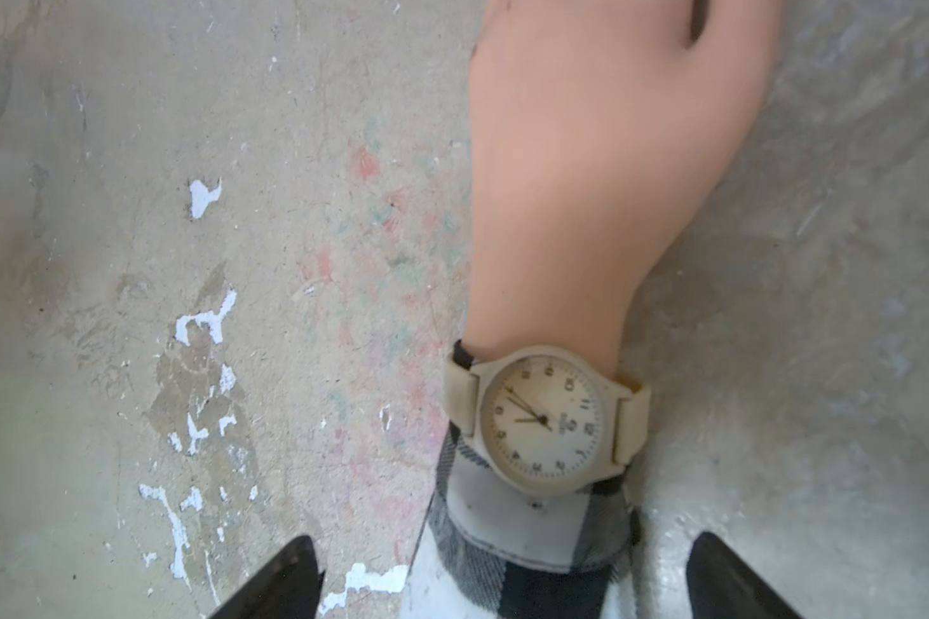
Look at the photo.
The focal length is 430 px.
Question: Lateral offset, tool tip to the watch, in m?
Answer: Right 0.01 m

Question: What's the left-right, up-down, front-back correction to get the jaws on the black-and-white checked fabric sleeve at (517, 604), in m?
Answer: Right 0.00 m, down 0.02 m and forward 0.00 m

